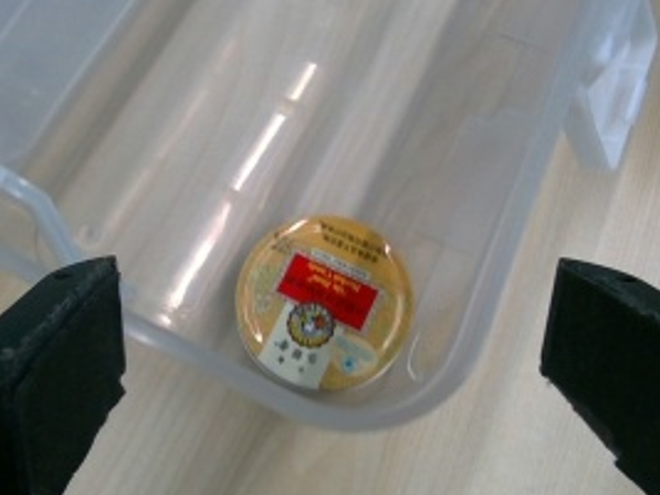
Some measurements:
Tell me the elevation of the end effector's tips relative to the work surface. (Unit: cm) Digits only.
12.1
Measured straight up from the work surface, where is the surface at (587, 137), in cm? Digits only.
6.8
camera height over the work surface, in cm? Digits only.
23.1
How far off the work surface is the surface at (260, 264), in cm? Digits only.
2.8
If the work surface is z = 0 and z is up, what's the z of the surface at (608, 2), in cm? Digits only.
10.0
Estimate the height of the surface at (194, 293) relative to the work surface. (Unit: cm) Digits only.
0.0
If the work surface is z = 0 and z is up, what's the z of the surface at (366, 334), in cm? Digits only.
2.8
